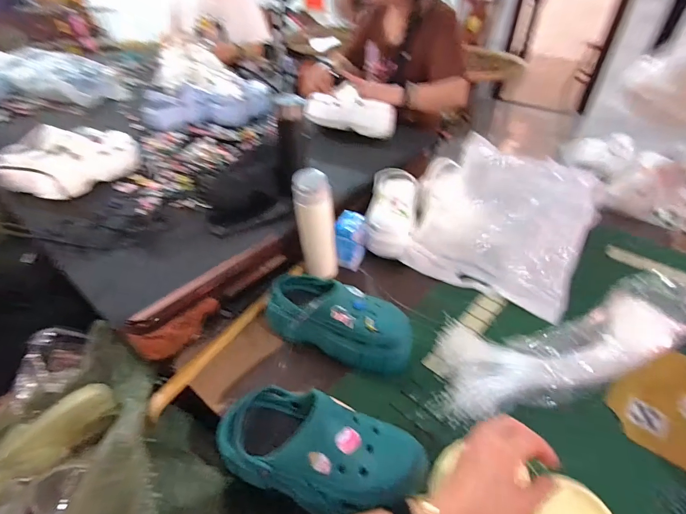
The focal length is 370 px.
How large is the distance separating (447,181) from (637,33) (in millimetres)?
1967

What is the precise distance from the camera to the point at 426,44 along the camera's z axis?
3.849 ft

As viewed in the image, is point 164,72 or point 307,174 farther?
point 164,72

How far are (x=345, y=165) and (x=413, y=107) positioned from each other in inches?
10.53

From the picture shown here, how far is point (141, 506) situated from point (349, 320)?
1.198ft

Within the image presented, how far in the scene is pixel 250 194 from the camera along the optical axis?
0.755 m

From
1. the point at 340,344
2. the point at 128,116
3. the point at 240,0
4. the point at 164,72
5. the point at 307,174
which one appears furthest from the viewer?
the point at 240,0

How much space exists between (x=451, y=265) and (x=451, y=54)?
774mm

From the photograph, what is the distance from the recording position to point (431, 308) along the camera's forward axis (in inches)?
31.50

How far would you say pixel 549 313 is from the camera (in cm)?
67.5

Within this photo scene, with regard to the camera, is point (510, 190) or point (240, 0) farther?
point (240, 0)

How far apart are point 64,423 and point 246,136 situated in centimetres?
78.3

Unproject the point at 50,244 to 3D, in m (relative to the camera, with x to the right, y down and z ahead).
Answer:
(-0.526, -0.023, 0.657)

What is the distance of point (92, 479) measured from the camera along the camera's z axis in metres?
0.492

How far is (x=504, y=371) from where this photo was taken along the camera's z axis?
561 millimetres

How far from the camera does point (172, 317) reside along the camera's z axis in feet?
2.058

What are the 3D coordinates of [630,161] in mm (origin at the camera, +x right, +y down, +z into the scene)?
(739, -245, 937)

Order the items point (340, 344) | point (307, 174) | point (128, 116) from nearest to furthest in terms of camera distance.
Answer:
point (340, 344)
point (307, 174)
point (128, 116)

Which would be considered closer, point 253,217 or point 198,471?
point 198,471

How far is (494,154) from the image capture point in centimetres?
83.0

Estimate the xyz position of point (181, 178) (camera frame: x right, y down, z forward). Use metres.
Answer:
(-0.382, -0.187, 0.864)

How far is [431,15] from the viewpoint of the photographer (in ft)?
3.693

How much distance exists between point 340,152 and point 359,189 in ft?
1.109
